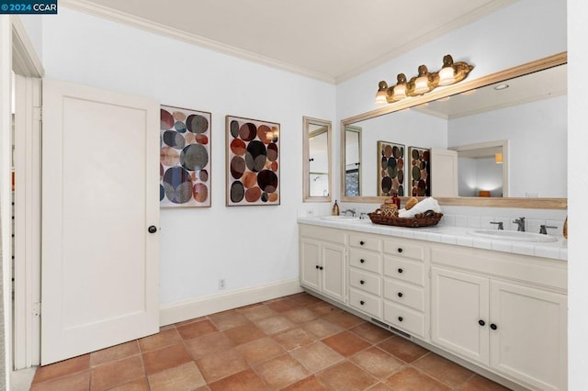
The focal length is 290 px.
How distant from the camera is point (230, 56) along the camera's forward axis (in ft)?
9.99

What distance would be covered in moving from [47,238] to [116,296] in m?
0.65

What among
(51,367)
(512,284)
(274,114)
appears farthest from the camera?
(274,114)

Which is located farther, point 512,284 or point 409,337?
point 409,337

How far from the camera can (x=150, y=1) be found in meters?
2.30

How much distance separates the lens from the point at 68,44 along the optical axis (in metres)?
2.29

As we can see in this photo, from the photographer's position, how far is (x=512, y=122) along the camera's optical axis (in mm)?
2254

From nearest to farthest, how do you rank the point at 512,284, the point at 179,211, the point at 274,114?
the point at 512,284 < the point at 179,211 < the point at 274,114

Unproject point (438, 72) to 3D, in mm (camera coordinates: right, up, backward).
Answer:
(1301, 1111, -2646)

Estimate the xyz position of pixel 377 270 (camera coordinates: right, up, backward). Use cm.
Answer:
(72, -65, -255)

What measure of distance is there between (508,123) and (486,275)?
1.23 m

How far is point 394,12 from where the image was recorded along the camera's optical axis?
2451 millimetres

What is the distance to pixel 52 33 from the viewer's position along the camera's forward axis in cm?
223

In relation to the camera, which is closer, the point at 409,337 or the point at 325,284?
the point at 409,337

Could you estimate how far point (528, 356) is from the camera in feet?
5.45

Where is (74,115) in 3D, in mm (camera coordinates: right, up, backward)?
(-1617, 593, -2172)

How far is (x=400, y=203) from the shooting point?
301 centimetres

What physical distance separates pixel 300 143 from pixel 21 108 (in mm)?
2476

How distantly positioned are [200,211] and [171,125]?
84cm

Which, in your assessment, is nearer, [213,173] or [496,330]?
[496,330]

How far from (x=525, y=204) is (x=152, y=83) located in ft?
10.5

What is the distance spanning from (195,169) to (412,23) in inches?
92.8

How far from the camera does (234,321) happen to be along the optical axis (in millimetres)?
2748
